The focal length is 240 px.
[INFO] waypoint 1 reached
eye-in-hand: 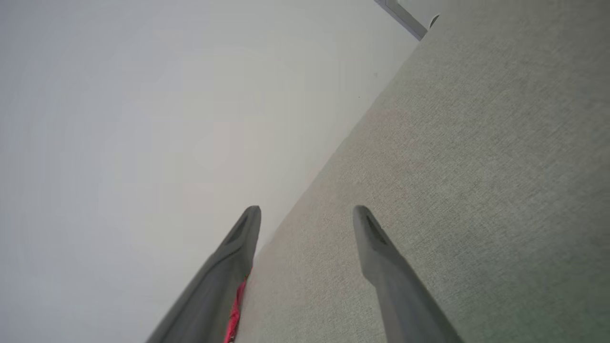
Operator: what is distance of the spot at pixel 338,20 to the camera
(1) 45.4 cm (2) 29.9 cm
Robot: 1
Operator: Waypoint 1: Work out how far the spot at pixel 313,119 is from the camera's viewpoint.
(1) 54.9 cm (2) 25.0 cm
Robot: 1
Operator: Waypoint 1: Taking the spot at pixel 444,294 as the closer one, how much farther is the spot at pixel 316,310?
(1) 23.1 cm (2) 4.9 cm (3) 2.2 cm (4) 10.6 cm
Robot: 4
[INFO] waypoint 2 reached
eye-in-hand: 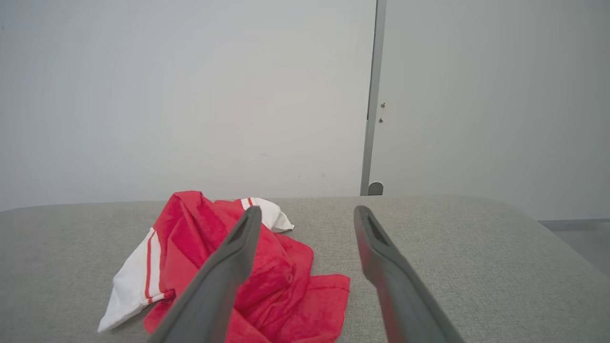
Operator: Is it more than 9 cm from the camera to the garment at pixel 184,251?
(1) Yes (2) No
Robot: 1
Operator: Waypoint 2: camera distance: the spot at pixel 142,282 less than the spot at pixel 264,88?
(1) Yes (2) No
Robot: 1
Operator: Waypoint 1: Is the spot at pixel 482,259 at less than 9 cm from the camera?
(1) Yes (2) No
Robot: 2
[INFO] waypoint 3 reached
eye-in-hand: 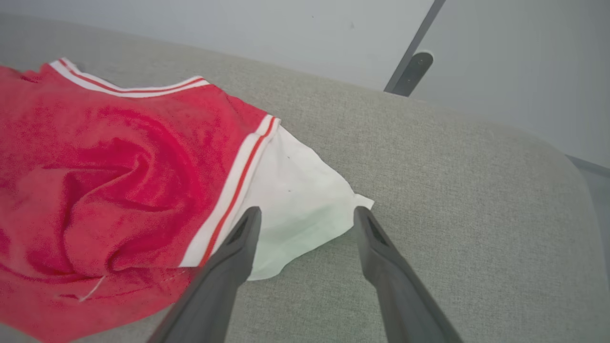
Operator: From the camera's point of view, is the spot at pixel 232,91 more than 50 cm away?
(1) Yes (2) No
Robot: 2
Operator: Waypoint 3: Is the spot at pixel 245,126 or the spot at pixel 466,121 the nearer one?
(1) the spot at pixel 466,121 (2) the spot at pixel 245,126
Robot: 2
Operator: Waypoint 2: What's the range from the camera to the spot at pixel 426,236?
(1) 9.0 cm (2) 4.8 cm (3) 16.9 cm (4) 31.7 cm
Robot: 4
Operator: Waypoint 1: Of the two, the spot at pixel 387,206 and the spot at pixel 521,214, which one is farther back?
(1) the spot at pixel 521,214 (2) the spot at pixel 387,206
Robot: 2
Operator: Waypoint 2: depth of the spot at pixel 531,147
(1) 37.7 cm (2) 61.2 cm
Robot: 2
